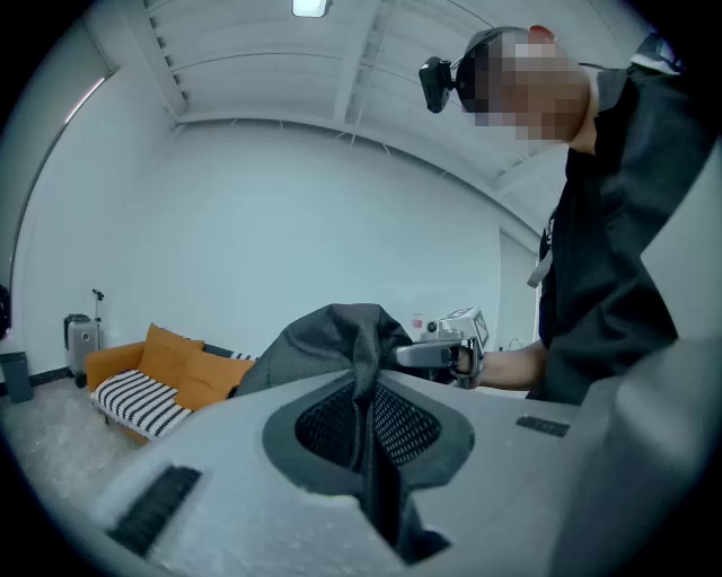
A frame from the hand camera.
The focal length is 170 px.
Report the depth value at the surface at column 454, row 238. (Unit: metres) 1.470 metres
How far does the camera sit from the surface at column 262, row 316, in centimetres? 104.9 centimetres
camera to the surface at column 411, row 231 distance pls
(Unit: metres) 1.358 metres
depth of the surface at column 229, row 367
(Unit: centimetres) 76.4 centimetres
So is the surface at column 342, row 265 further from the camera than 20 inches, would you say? yep
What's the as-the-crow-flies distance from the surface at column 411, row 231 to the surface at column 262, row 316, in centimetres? 131.1 centimetres
